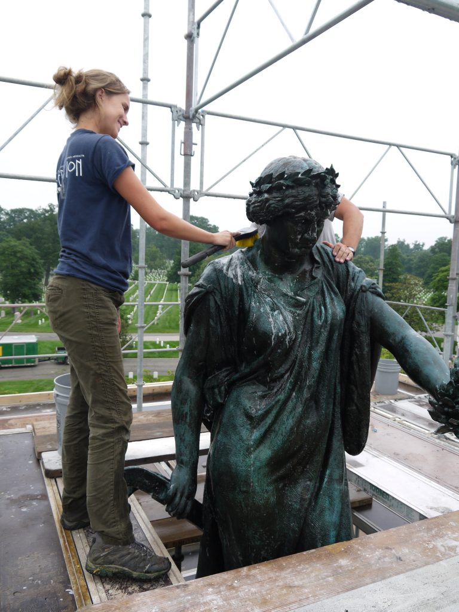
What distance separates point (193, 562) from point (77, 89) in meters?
2.74

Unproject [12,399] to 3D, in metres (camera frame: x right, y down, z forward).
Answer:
(-2.88, 1.24, 6.85)

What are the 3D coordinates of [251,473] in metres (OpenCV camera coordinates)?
(0.06, 0.46, 1.44)

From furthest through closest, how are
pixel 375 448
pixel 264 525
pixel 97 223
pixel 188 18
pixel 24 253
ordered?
pixel 24 253 > pixel 188 18 > pixel 375 448 > pixel 97 223 > pixel 264 525

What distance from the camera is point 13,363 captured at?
59.1 ft

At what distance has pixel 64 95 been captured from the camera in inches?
73.8

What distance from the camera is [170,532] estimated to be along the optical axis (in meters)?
2.97

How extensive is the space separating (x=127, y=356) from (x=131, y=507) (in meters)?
19.6

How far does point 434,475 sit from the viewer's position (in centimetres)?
373

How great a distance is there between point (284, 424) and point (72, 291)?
90cm

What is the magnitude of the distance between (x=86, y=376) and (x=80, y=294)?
0.30 metres

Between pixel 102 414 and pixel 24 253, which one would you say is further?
pixel 24 253

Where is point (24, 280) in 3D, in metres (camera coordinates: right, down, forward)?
(-5.76, -0.71, 14.49)

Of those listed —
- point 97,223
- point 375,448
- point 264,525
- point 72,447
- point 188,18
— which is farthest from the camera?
point 188,18

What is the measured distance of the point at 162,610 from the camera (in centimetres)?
111

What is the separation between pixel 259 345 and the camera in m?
1.47

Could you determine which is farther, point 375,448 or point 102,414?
point 375,448

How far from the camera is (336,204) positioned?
1503 millimetres

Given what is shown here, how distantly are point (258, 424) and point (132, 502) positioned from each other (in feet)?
4.35

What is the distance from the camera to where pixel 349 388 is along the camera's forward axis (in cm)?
158

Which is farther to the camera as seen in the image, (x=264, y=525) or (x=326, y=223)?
(x=326, y=223)

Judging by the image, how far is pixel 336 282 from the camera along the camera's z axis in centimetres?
160

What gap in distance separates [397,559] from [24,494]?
2.01 meters
